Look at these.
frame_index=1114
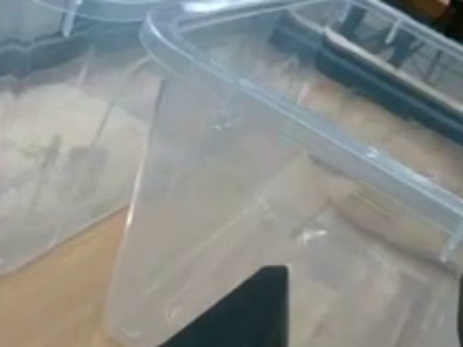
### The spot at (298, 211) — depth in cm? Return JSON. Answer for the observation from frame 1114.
{"estimate_cm": 23.0}

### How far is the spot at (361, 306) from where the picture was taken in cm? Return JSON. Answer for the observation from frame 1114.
{"estimate_cm": 23.5}

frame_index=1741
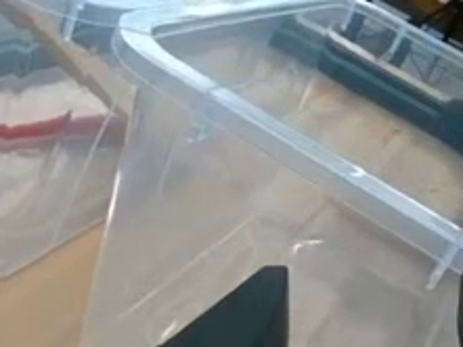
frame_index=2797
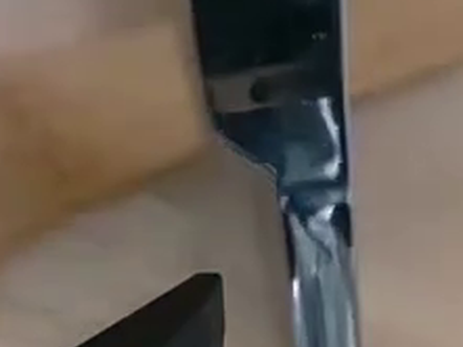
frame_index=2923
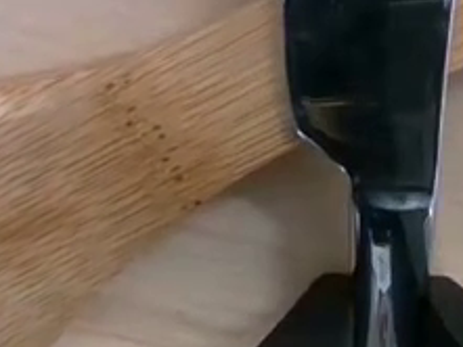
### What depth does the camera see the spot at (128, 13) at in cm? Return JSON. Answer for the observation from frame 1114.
{"estimate_cm": 25.3}

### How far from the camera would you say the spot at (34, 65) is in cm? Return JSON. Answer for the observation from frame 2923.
{"estimate_cm": 8.5}

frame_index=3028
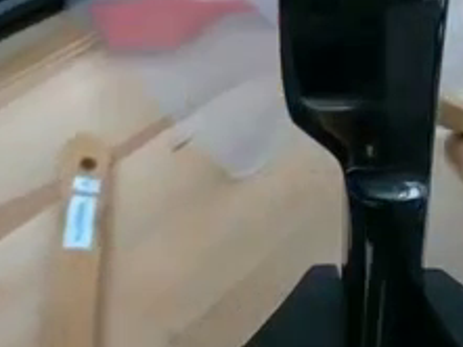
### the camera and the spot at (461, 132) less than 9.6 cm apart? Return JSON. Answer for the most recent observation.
{"estimate": false}

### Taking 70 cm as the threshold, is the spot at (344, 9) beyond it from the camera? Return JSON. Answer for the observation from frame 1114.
{"estimate": false}

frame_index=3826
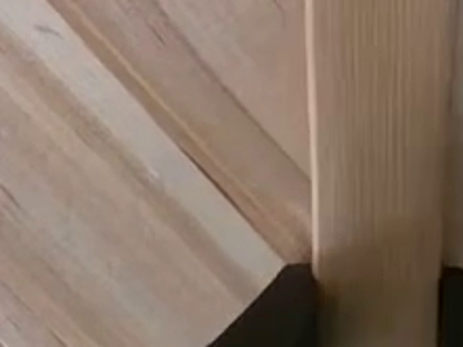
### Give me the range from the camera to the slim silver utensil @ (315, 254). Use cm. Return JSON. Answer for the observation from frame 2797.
{"estimate_cm": 11.9}

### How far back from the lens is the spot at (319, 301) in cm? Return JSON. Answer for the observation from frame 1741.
{"estimate_cm": 24.3}

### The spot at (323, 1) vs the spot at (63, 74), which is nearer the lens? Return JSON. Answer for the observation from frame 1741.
{"estimate": "spot at (63, 74)"}

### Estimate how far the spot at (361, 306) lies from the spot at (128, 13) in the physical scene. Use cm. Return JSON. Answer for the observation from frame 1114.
{"estimate_cm": 13.4}

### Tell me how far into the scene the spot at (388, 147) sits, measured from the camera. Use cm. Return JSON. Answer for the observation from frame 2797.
{"estimate_cm": 12.0}

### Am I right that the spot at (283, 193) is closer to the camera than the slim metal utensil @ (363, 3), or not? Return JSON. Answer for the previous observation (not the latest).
{"estimate": false}

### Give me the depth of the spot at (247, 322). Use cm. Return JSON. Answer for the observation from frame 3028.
{"estimate_cm": 33.6}

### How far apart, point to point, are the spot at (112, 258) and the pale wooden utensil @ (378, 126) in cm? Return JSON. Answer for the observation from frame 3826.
{"estimate_cm": 4.7}

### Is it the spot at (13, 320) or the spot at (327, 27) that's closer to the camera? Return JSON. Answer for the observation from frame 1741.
{"estimate": "spot at (13, 320)"}

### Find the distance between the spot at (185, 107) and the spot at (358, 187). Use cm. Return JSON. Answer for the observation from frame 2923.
{"estimate_cm": 2.4}

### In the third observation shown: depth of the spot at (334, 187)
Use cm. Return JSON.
{"estimate_cm": 11.4}

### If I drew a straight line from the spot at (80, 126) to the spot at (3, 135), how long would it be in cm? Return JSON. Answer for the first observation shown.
{"estimate_cm": 3.3}

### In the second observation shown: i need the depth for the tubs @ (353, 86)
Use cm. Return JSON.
{"estimate_cm": 44.6}

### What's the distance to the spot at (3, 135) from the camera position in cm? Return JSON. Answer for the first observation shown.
{"estimate_cm": 30.1}

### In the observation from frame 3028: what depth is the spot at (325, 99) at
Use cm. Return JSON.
{"estimate_cm": 8.7}

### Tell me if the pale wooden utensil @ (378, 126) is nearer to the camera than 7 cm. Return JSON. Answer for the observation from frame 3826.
{"estimate": false}

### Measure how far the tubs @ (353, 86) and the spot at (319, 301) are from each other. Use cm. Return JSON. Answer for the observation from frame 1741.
{"estimate_cm": 23.4}

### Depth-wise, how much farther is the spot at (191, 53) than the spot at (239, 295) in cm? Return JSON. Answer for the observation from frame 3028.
{"estimate_cm": 7.7}

